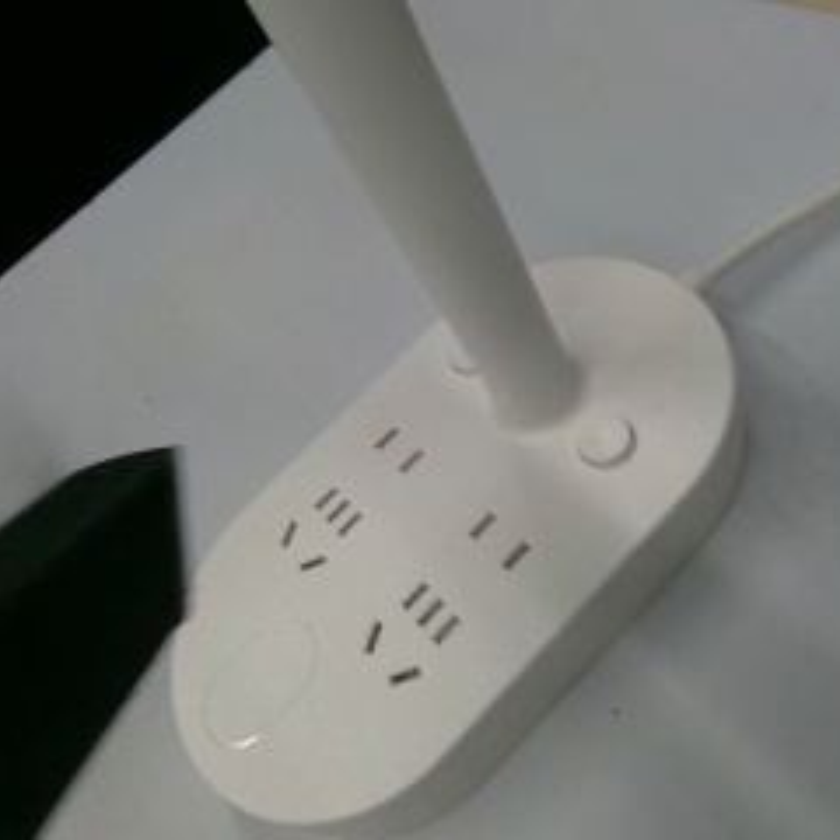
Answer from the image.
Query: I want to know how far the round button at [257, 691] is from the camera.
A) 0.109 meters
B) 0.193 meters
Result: B
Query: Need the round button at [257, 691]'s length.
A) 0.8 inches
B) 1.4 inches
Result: B
